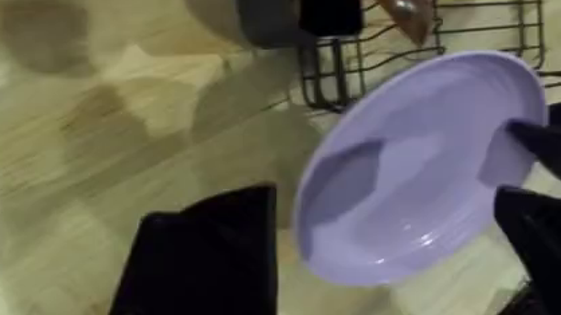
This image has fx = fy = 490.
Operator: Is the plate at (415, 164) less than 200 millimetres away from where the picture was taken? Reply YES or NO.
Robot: NO
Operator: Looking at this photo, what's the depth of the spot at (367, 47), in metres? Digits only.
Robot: 0.492
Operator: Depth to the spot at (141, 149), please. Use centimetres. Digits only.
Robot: 38.3
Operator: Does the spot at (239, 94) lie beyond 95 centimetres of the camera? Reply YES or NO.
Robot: NO
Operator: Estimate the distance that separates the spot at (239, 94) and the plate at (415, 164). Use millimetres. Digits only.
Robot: 175
